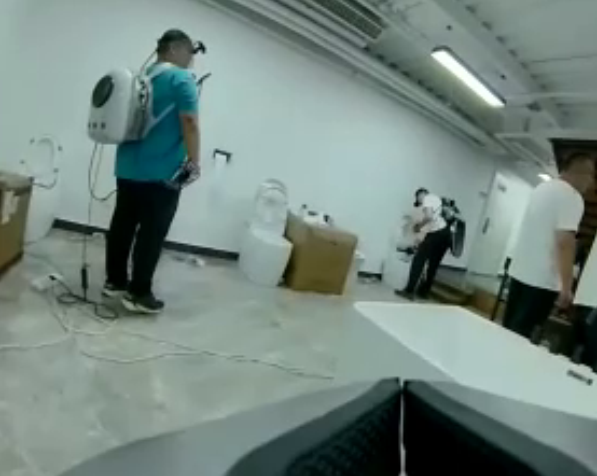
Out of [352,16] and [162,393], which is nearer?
[162,393]

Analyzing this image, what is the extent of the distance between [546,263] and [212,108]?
10.740 ft

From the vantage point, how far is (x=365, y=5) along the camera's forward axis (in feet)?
8.11

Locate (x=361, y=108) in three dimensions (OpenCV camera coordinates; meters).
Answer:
(0.726, -1.628, 3.878)

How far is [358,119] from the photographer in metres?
3.90

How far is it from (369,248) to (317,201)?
3.396 ft

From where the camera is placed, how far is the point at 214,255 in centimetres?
364.9

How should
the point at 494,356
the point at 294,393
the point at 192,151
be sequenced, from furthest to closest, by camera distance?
the point at 192,151, the point at 294,393, the point at 494,356

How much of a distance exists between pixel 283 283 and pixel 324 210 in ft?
3.72

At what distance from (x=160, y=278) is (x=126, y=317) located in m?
0.77

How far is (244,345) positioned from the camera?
1953 millimetres

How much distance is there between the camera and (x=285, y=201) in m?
3.52

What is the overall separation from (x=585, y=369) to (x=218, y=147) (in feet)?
11.46

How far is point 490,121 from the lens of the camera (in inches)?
165.45

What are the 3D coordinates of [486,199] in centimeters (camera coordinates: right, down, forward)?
(328.6, -68.9, 511.5)

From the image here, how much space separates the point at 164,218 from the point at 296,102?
2224 mm

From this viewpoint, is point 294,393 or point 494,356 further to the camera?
point 294,393

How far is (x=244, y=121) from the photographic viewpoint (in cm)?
344.3

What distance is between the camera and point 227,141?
11.262ft

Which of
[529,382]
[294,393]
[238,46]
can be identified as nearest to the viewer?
[529,382]

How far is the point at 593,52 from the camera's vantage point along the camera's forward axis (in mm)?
1859

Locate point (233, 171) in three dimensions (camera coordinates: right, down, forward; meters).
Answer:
(-0.696, -0.697, 3.530)

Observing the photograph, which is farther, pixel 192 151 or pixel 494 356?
pixel 192 151
